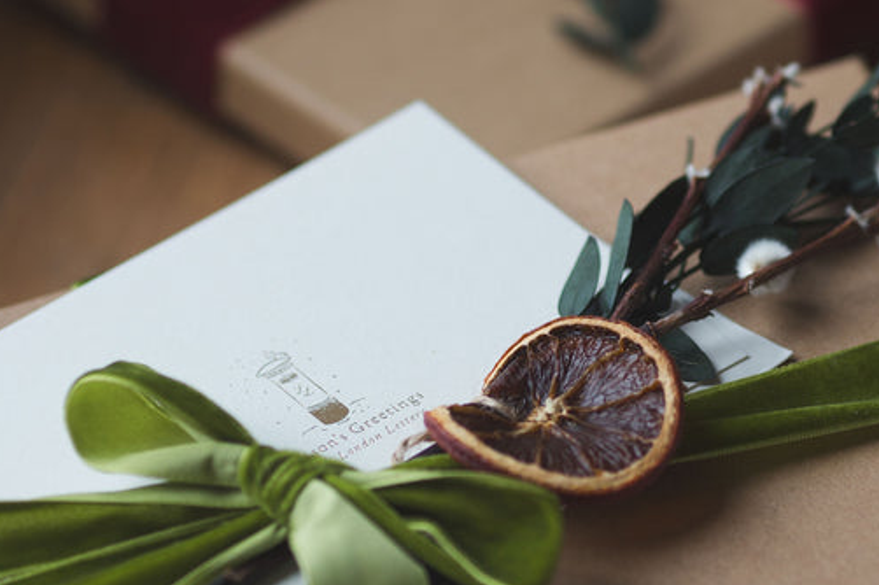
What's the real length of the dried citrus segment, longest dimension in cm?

5.5

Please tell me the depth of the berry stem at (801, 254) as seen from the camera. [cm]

58.8

